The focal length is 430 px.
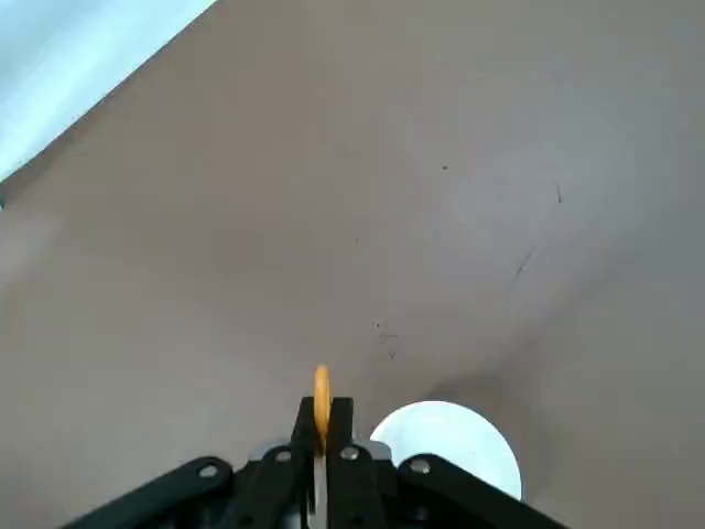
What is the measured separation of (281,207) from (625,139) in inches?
12.16

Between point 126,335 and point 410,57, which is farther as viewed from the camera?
point 126,335

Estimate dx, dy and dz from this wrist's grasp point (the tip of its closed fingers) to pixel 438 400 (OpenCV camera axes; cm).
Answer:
(8.3, 6.3, 21.6)

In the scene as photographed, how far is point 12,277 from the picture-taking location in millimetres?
493

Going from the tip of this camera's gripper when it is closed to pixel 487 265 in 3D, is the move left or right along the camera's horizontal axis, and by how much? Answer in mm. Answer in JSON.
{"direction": "right", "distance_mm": 125}

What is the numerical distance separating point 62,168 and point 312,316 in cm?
34.9

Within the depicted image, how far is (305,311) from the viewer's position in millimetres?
407

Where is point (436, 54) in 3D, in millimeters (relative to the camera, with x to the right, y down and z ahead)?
(77, -198, 396)

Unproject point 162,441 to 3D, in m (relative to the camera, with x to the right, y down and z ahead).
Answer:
(-0.195, 0.178, 0.430)

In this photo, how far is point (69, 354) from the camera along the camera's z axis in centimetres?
46.6

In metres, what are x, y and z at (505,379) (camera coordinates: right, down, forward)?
(0.128, 0.096, 0.360)

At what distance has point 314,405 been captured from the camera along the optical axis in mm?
140

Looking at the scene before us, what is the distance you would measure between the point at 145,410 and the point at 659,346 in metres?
0.476

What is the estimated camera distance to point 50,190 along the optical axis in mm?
490

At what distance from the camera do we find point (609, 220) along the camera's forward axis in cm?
35.0

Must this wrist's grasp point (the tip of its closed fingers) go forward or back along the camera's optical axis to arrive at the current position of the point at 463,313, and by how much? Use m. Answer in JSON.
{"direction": "forward", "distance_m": 0.217}

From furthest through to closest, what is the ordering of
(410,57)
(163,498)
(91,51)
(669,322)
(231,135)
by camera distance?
(91,51), (231,135), (410,57), (669,322), (163,498)

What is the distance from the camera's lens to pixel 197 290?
0.436 metres

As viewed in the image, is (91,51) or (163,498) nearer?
(163,498)

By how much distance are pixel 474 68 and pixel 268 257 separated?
261 millimetres

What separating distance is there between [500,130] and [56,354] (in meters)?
0.518

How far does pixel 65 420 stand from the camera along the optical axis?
1.507 feet

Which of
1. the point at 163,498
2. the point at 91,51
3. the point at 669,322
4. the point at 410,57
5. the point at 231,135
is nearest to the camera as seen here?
the point at 163,498

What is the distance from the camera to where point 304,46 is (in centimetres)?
42.8

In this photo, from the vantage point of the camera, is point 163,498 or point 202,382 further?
point 202,382

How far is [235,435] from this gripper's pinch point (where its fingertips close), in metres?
0.299

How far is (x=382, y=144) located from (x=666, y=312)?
10.85 inches
